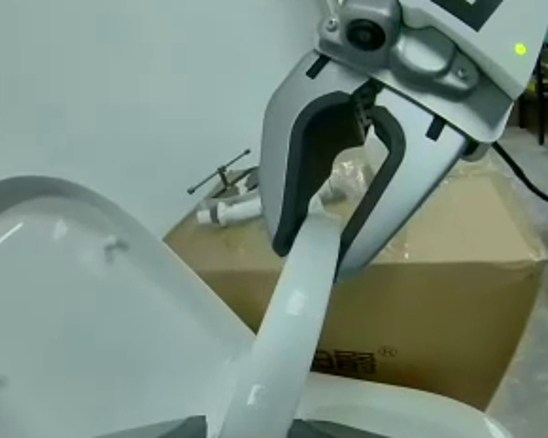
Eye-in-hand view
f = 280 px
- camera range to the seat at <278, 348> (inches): 4.1
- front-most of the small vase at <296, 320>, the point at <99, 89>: not in this picture
